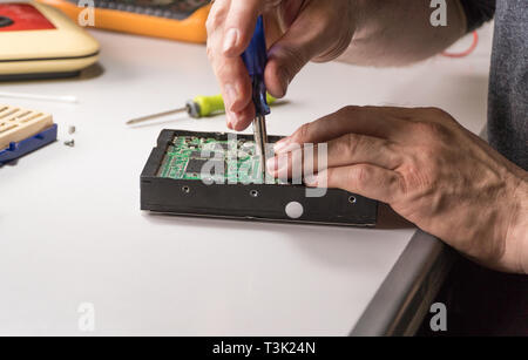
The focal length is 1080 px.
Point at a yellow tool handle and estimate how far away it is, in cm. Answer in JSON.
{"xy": [211, 104], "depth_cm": 84.2}
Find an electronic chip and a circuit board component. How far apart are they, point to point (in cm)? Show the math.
Electronic chip: pixel (208, 169), depth ≈ 69.1 cm
Circuit board component: pixel (212, 161), depth ≈ 70.0 cm
Difference in the image plane ≈ 0.6 cm
Depth difference = 70.0 - 69.1 = 0.9 cm
Straight-line distance = √(difference in the image plane² + depth difference²) = √(0.6² + 0.9²) = 1.1 cm
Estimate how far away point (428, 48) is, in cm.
93.3
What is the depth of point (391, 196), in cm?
67.3
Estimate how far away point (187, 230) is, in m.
0.676
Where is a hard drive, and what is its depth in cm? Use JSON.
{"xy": [237, 184], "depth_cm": 67.5}
